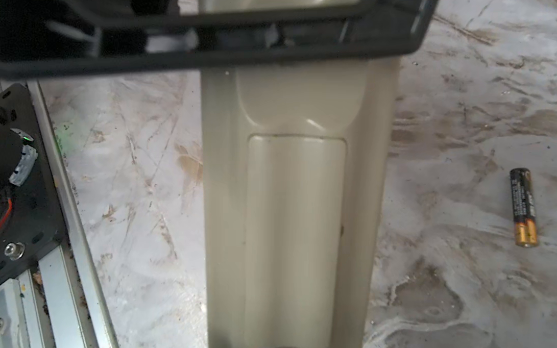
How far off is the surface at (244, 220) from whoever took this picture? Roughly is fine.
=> around 9 centimeters
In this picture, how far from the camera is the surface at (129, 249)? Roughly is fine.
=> around 26 centimeters
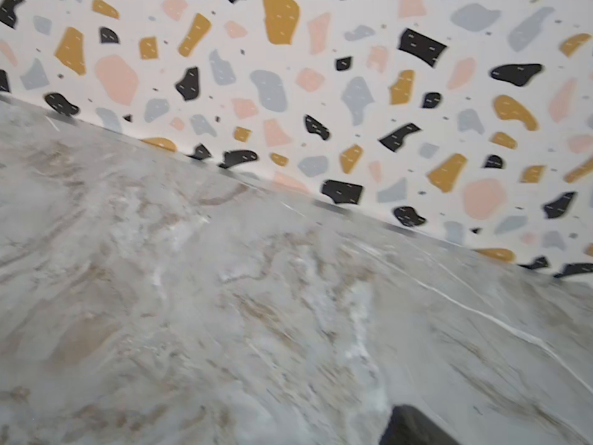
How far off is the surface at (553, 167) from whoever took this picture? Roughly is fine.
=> around 63 centimeters
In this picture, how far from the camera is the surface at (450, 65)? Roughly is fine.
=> around 53 centimeters
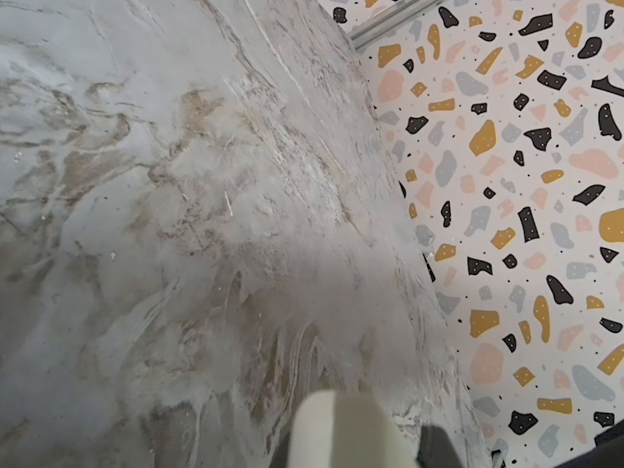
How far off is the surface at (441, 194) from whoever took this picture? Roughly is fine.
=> around 83 centimeters
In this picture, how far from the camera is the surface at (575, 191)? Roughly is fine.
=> around 73 centimeters
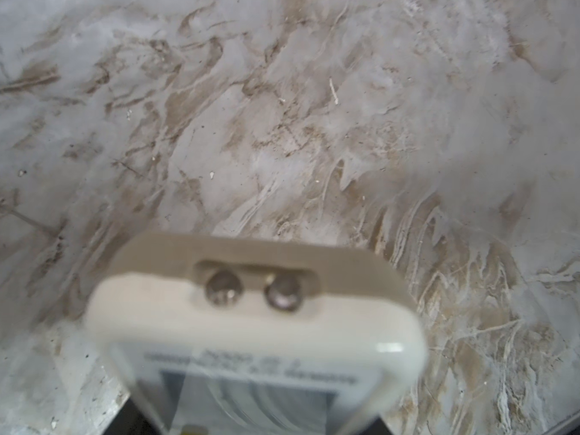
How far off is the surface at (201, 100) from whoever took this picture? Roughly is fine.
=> around 18 centimeters
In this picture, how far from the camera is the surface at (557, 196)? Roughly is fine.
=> around 33 centimeters
